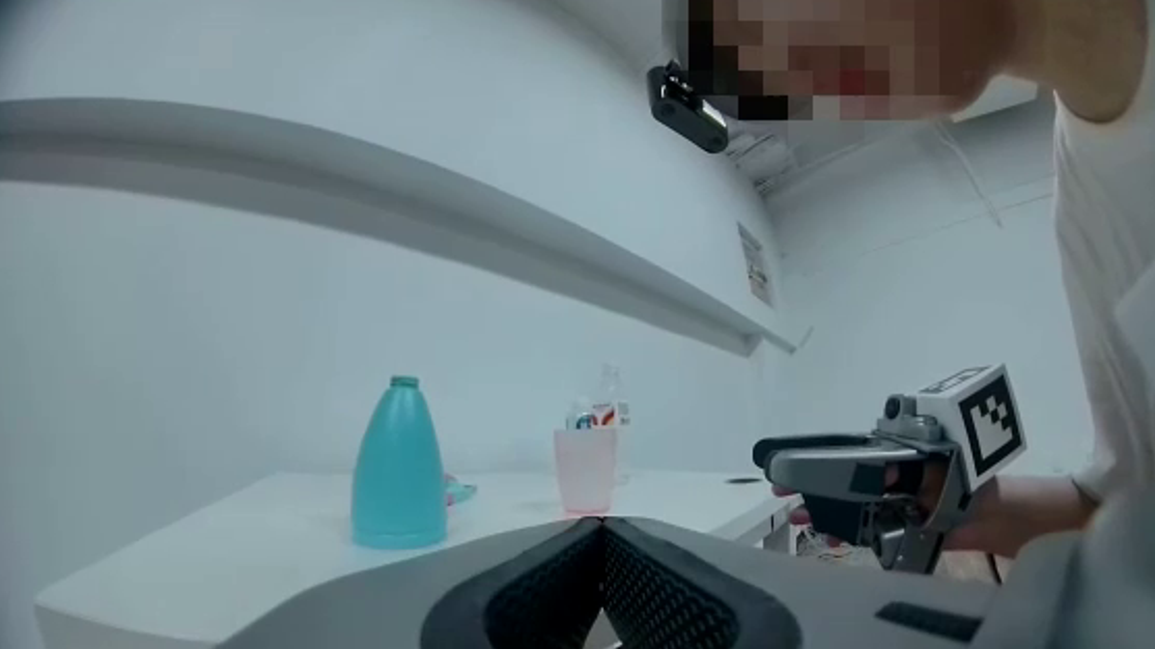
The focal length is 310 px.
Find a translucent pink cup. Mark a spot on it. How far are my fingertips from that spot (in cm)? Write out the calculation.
Where the fingertips would meet: pixel (625, 513), depth: about 11.0 cm
Translucent pink cup: pixel (585, 453), depth: about 35.7 cm
Ahead = object depth - fingertip depth = 35.7 - 11.0 = 24.7 cm
Right of the fingertips: about -2.9 cm
Down from the fingertips: about 4.4 cm
Total distance = sqrt(ahead^2 + right^2 + down^2) = sqrt(24.7^2 + (-2.9)^2 + 4.4^2) = 25.3 cm
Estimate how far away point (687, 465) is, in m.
1.314
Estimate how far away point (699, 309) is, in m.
1.576
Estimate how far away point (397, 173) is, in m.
0.649
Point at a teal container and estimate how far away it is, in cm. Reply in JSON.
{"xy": [401, 475], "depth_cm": 21.6}
